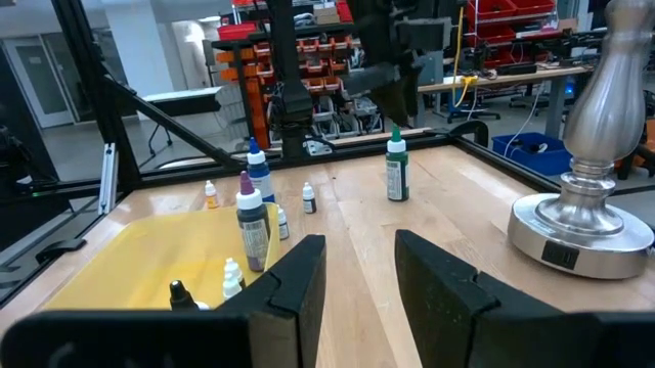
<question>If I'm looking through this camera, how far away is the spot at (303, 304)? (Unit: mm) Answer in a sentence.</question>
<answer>From the viewpoint of this photo, the spot at (303, 304) is 61 mm away.</answer>
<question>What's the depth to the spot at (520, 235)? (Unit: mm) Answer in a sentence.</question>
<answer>Looking through the camera, the spot at (520, 235) is about 359 mm away.</answer>
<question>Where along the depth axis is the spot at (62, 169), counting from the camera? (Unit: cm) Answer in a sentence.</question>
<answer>Relative to the camera, the spot at (62, 169) sits at a depth of 306 cm.</answer>
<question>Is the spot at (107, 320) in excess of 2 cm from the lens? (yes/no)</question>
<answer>yes</answer>
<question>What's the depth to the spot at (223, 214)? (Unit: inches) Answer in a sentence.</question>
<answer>The spot at (223, 214) appears at a camera distance of 16 in.</answer>
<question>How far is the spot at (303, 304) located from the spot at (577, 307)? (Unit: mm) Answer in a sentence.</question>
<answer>The straight-line distance between the spot at (303, 304) and the spot at (577, 307) is 338 mm.</answer>
